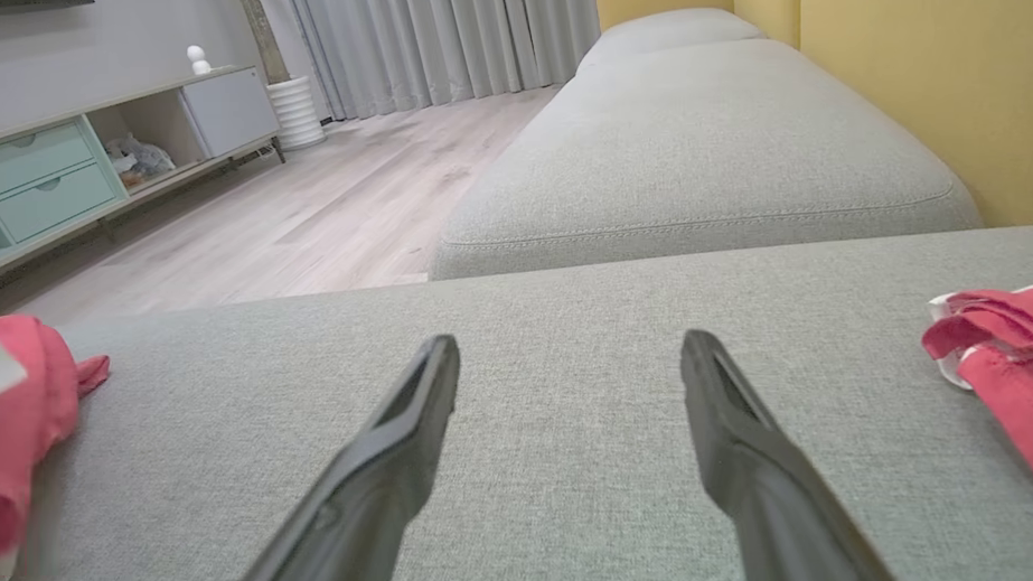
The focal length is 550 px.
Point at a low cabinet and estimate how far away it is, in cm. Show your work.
Pixel: (13, 171)
Edge pixels: (27, 127), (64, 238)
Size in the image = sqrt((64 - 27)^2 + (238 - 127)^2) = 117 px
True size ≈ 36.4 cm
Depth = focal length * true size / size in the image = 550 * 36.4 / 117 = 171.1 cm
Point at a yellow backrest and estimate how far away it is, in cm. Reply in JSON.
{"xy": [1020, 28], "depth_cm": 48.0}
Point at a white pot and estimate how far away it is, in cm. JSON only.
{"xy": [300, 110], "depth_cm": 297.3}
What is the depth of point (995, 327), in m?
0.197
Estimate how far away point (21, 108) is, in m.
1.956
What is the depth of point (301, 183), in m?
2.363
